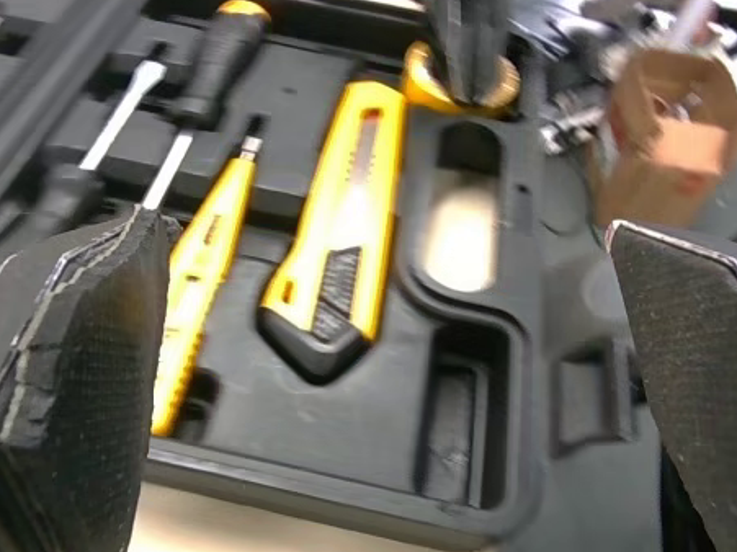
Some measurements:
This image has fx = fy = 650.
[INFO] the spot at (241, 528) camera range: 17.4 cm
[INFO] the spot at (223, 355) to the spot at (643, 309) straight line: 13.0 cm
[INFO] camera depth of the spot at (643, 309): 9.4 cm
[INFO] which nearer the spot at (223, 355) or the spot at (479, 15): the spot at (223, 355)
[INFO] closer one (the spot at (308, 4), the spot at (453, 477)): the spot at (453, 477)
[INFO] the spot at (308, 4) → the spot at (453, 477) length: 22.1 cm
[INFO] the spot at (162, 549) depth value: 16.7 cm
